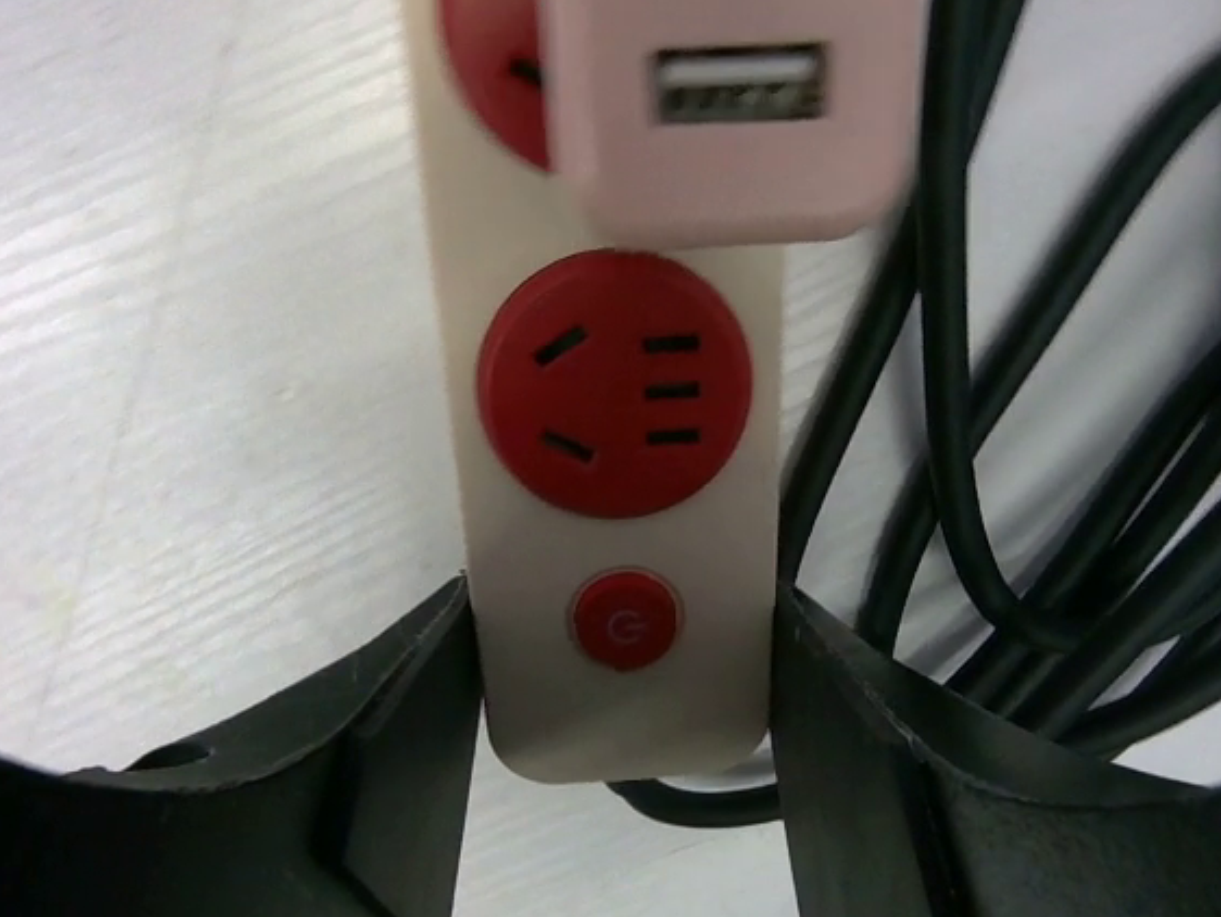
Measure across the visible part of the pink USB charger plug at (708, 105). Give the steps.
Real span ≈ 3.4 cm
Opposite edges: (548, 105), (915, 105)
Apparent span = 915 − 548 = 367 px
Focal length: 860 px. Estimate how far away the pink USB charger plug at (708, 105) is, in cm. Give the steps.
Distance from the camera = focal length × real span / apparent span = 860 × 3.4 / 367 = 8.0 cm
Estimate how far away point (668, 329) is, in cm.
10.6
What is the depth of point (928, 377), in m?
0.148
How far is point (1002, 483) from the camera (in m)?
0.165
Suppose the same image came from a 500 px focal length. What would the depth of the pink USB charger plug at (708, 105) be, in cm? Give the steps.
Distance from the camera = focal length × real span / apparent span = 500 × 3.4 / 367 = 4.6 cm
